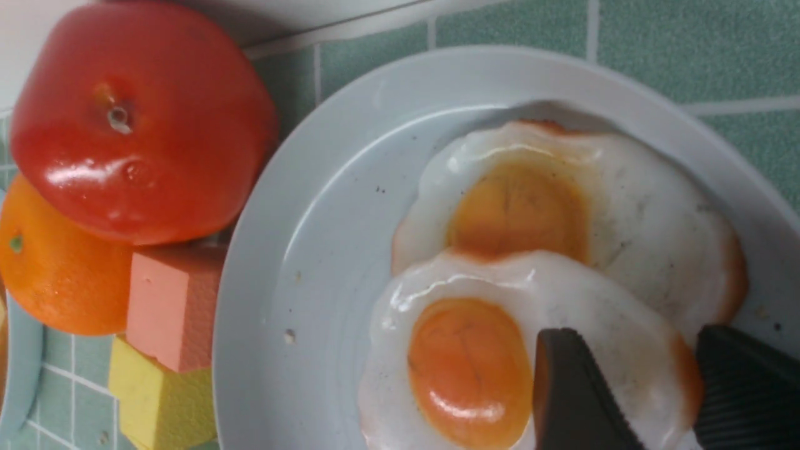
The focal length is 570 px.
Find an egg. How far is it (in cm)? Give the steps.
Pixel: (534, 186)
Opposite edges: (419, 183), (744, 261)
Span in the image = √((744 - 419)² + (261 - 183)²) = 334 px
Real span ≈ 8.1 cm
Depth = focal length · real span / span in the image = 570 · 8.1 / 334 = 13.8 cm
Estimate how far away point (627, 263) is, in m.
0.129
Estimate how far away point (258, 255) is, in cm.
20.4
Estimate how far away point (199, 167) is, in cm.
17.3
